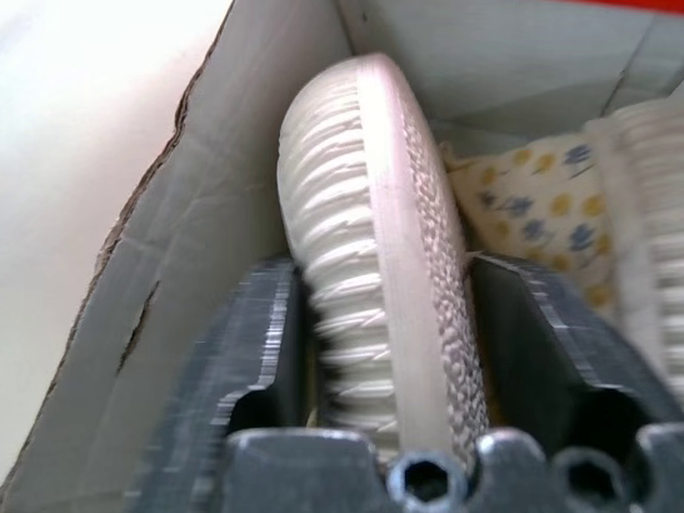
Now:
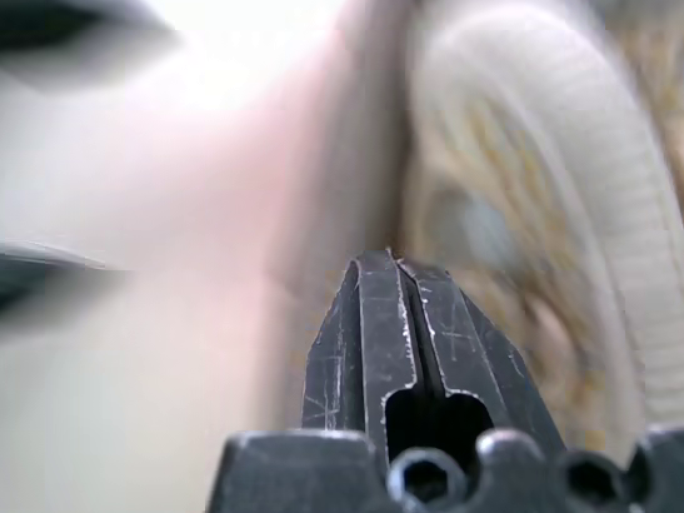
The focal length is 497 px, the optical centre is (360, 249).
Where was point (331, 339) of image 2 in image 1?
on the gripper
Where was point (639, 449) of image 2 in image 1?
on the gripper
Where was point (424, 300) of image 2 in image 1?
moved
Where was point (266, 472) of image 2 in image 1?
on the gripper
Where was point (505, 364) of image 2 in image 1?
on the gripper
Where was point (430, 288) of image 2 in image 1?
moved
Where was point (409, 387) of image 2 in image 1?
on the gripper
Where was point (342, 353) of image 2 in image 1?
on the gripper
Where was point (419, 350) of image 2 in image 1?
on the gripper
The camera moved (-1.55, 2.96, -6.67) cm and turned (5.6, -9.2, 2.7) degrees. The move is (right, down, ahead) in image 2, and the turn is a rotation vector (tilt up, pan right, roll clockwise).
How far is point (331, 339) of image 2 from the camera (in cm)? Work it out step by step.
In image 1: it moves with the camera, so can't triangulate
Estimated depth ≈ 6.8 cm
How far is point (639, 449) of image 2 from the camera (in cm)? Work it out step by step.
In image 1: it moves with the camera, so can't triangulate
Estimated depth ≈ 4.4 cm
